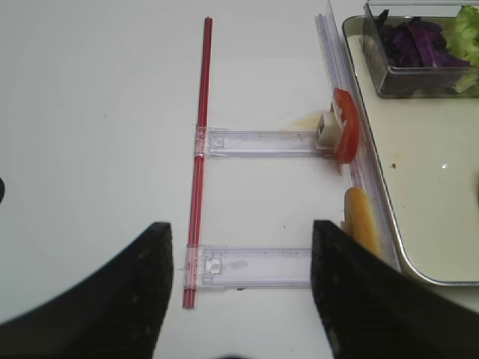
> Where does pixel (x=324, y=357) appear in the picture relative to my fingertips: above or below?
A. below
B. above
A.
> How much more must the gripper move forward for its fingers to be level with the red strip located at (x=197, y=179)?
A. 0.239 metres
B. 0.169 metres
A.
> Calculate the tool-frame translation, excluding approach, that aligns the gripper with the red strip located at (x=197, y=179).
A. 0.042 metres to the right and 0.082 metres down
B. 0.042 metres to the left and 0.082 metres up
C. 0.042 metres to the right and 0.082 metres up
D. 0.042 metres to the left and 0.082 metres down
D.
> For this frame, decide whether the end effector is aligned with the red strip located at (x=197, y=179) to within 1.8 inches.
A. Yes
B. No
B.
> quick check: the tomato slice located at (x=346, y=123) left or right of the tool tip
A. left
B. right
B.
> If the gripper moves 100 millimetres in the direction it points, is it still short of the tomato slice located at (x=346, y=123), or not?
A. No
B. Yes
B.
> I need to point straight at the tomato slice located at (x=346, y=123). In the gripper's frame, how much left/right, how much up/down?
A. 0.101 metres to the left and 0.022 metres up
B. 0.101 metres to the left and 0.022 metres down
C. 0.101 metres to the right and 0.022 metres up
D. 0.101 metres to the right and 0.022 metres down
D.
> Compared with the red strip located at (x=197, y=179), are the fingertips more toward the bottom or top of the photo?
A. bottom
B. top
A.
